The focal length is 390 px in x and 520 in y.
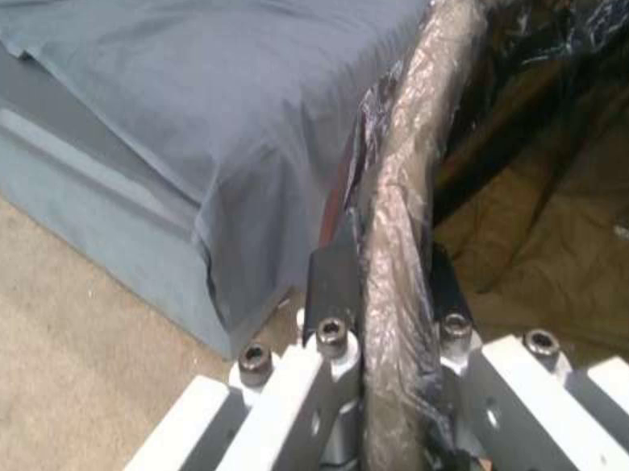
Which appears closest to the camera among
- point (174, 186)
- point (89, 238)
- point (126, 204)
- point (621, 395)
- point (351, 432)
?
point (621, 395)

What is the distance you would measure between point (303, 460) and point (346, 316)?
0.03m

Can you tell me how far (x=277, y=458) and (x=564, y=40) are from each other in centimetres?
15.0

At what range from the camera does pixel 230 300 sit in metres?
0.45

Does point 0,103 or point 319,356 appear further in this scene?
point 0,103

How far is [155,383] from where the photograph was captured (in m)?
0.56

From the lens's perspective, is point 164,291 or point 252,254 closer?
point 252,254

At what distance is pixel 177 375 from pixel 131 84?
11.77 inches

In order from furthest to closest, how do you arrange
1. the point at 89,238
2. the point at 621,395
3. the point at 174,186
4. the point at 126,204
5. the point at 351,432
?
the point at 89,238 → the point at 126,204 → the point at 174,186 → the point at 351,432 → the point at 621,395

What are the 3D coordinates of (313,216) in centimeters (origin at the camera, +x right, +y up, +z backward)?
(-0.1, 1.8, -51.2)

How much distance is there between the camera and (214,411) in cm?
8.5

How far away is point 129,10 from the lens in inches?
24.95

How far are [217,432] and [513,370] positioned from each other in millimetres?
62

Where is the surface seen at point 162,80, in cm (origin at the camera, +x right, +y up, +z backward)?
(-17.2, 13.2, -45.8)

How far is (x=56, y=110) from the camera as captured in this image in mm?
509

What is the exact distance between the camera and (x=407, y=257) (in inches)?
3.92

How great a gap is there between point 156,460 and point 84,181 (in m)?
0.59

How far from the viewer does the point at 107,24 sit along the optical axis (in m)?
0.57

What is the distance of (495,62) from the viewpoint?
0.457ft

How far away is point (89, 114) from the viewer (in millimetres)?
470

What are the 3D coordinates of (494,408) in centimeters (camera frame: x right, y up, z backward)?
(3.9, -2.8, -8.4)

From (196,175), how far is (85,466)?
29.9 centimetres

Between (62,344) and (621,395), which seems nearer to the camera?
(621,395)
